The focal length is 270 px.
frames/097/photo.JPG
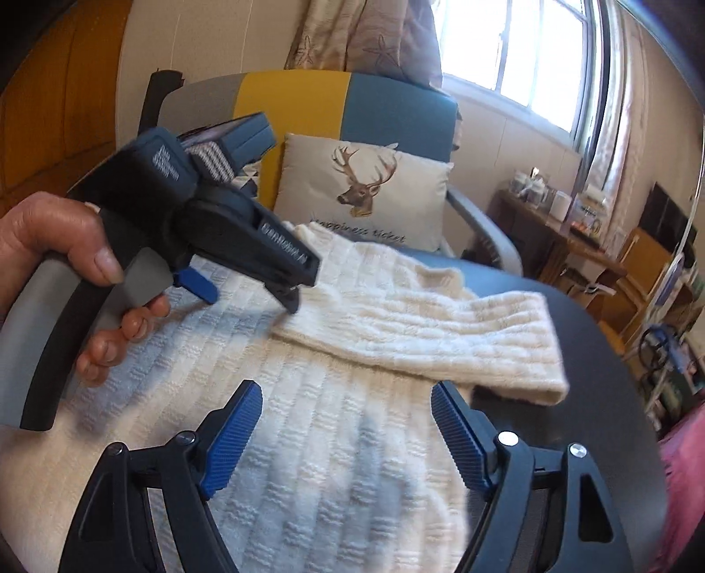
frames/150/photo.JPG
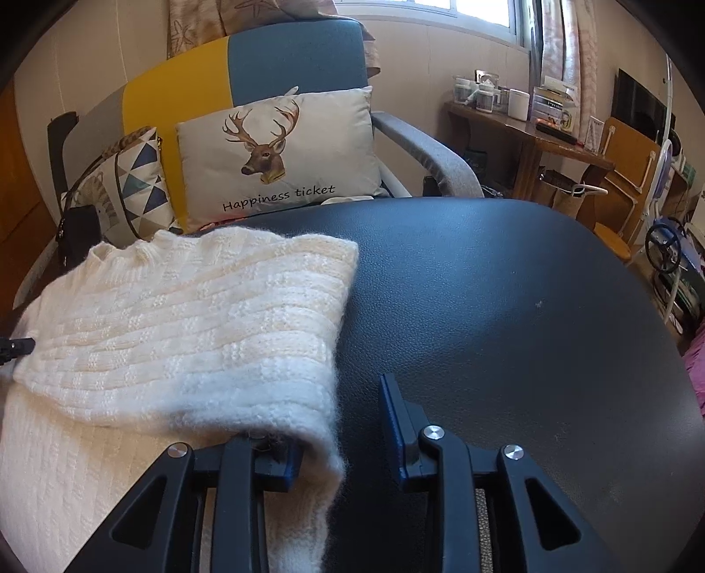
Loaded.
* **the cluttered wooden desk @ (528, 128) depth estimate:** 0.554 m
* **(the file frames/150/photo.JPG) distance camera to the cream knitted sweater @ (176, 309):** 0.156 m
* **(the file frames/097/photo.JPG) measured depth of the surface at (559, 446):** 0.158 m
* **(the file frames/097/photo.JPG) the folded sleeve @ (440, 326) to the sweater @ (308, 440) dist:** 0.154 m
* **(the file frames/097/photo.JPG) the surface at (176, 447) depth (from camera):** 0.065 m
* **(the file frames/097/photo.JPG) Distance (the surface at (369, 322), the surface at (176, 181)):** 0.184 m
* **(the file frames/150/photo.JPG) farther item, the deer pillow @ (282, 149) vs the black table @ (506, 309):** the deer pillow
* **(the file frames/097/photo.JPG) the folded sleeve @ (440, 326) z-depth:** 0.237 m
